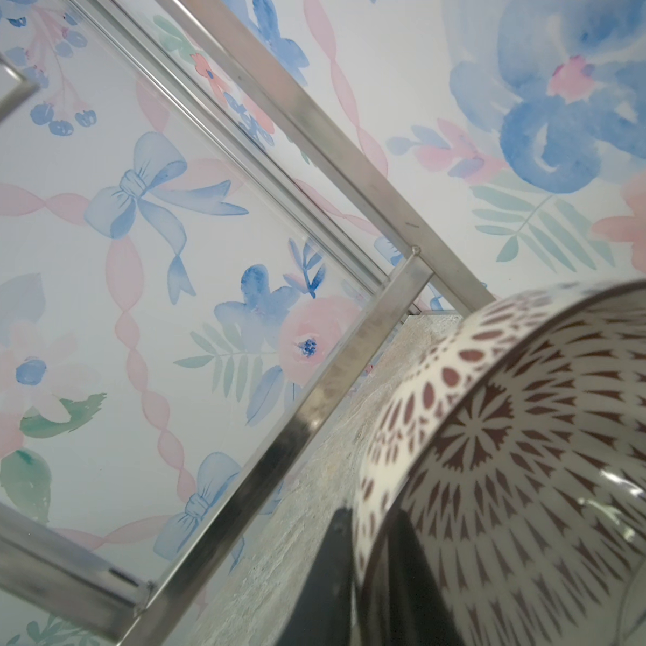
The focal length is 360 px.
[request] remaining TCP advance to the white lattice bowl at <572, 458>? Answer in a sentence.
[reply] In the pointing direction, the distance still to close between the jaws and the white lattice bowl at <572, 458> is 3.8 cm.
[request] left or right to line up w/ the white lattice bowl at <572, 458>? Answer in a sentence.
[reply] To grasp the white lattice bowl at <572, 458>, the jaws have to slide right.
